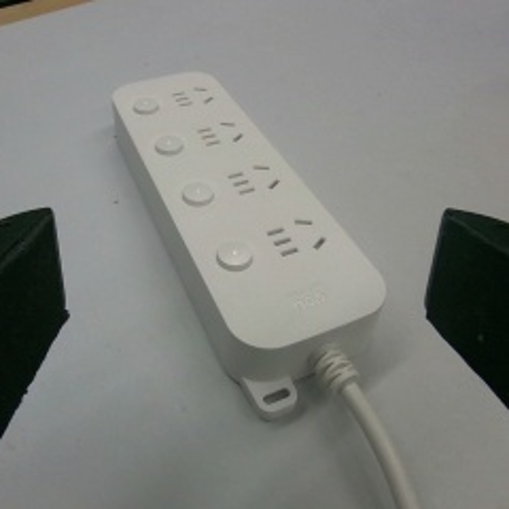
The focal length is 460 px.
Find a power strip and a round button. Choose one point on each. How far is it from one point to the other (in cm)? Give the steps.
Power strip: pixel (285, 285), depth ≈ 18.3 cm
Round button: pixel (234, 253), depth ≈ 19.2 cm
Gap in the image plane ≈ 2.4 cm
Depth gap = 19.2 - 18.3 = 0.9 cm
Distance = sqrt(gap in the image plane^2 + depth gap^2) = sqrt(2.4^2 + 0.9^2) = 2.6 cm
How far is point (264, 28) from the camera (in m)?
0.42
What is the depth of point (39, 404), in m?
0.18
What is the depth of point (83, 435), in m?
0.17
